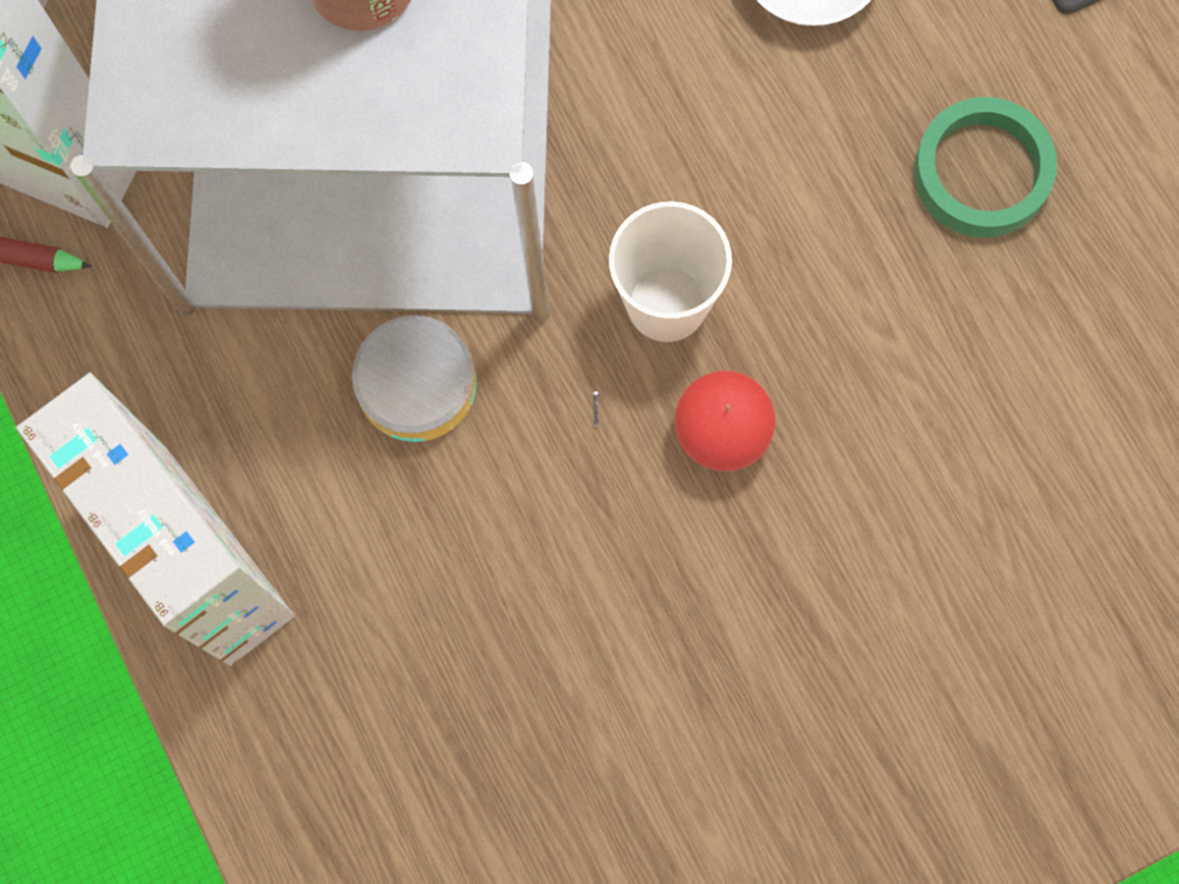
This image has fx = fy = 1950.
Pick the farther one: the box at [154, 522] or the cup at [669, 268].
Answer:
cup
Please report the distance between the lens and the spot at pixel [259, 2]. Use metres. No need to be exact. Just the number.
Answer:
1.2
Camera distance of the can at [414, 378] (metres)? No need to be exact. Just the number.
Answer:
1.4
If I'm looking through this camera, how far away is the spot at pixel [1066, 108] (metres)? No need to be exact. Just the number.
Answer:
1.4
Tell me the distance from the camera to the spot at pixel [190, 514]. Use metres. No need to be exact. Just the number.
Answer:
1.2
